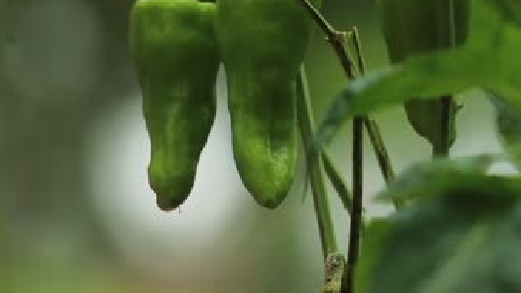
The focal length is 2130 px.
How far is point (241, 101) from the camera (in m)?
0.79
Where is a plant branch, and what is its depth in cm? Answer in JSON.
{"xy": [315, 168], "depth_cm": 79.7}
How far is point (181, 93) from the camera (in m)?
0.80
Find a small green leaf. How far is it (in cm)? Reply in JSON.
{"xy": [452, 179], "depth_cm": 59.4}
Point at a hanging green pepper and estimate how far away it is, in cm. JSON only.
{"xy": [264, 65], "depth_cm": 77.4}
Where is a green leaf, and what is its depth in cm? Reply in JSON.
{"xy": [429, 82], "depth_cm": 62.5}
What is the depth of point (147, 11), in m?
0.81
